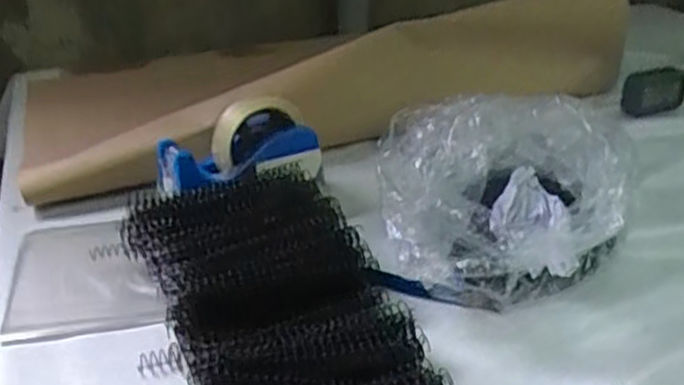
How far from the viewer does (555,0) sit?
0.96m

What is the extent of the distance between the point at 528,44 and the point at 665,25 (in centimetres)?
69.1

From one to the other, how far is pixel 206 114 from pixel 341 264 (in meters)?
0.32

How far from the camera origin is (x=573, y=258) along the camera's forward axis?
55.4cm

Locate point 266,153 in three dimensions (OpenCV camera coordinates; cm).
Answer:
(-7.1, -3.6, 66.5)

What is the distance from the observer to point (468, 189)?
23.33 inches

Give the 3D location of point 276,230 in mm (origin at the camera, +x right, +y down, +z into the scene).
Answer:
(-51, 30, 555)

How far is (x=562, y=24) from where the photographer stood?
3.158ft

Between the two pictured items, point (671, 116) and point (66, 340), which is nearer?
point (66, 340)

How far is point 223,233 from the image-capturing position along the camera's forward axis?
21.55 inches

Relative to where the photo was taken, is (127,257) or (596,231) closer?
(596,231)

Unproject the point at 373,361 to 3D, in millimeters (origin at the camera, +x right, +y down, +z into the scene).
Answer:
(21, 113, 472)

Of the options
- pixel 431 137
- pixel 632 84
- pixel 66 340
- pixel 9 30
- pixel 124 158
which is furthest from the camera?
pixel 9 30

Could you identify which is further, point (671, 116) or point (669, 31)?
point (669, 31)

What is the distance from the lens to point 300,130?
0.69 m

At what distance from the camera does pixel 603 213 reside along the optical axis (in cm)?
55.0

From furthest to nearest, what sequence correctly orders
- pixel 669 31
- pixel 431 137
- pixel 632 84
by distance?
pixel 669 31 → pixel 632 84 → pixel 431 137

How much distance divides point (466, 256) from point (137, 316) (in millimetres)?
265

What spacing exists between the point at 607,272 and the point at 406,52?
398 mm

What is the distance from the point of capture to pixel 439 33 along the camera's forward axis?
2.934 ft

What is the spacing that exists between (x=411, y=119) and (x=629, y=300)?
0.750 ft

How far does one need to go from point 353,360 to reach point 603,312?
219mm

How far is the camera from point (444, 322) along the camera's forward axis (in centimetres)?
56.2
